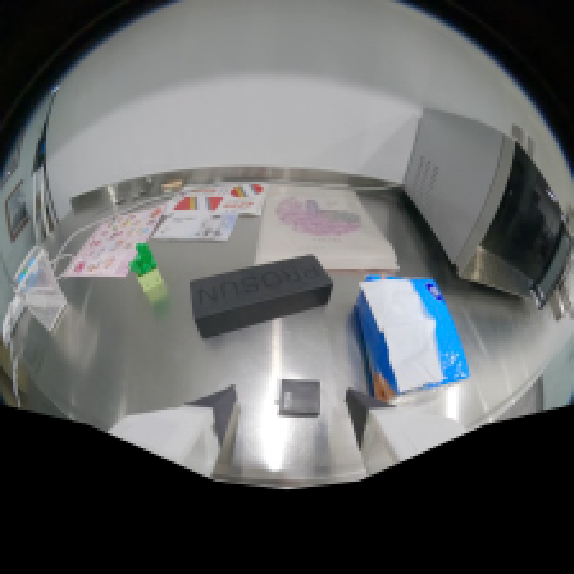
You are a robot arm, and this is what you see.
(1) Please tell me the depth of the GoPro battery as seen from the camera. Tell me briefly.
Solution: Estimated at 0.185 meters.
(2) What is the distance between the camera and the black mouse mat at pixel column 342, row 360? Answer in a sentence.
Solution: I can't see the black mouse mat here.
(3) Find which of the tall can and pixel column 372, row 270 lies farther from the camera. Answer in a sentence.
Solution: I can't spot any tall can.
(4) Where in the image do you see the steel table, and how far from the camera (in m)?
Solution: column 193, row 372, 0.203 meters
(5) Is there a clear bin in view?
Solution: No.
